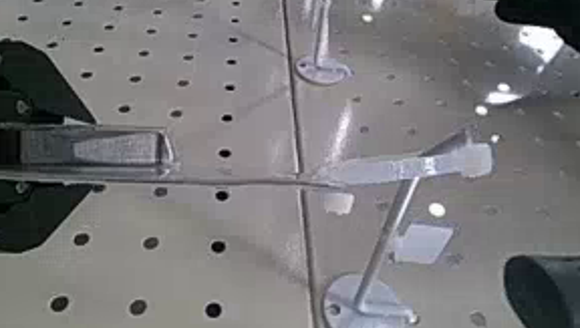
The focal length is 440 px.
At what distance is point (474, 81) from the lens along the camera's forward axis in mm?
319

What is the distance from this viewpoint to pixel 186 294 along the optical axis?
17.4 centimetres

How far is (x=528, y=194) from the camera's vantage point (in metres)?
0.246

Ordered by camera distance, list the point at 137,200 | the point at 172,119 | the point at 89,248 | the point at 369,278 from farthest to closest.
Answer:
the point at 172,119 → the point at 137,200 → the point at 89,248 → the point at 369,278

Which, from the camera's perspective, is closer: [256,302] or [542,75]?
[256,302]

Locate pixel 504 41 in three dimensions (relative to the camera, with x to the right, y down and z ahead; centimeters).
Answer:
(18.2, -10.5, 37.3)

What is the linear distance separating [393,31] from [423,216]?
19.1cm

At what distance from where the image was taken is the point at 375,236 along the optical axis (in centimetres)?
20.9

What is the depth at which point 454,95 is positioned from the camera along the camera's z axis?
0.995 feet

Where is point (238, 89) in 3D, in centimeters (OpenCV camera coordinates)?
(-3.2, -4.7, 27.1)

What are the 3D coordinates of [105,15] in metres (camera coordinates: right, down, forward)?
(-0.134, -0.109, 0.308)

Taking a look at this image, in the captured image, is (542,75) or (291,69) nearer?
(291,69)

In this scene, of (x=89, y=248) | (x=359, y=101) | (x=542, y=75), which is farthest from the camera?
(x=542, y=75)

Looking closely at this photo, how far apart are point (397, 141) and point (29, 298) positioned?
0.200 m

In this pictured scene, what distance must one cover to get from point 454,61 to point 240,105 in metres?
0.178

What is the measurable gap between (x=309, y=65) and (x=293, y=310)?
0.580 ft

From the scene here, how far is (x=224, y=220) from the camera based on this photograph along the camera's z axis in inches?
7.94

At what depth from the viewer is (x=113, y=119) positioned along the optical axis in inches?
9.23

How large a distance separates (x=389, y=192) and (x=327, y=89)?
3.49 inches

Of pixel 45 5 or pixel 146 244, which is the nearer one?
pixel 146 244

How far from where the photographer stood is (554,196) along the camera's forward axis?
0.249 metres

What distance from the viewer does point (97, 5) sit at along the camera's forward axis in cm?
31.5

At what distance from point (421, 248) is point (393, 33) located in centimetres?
25.8
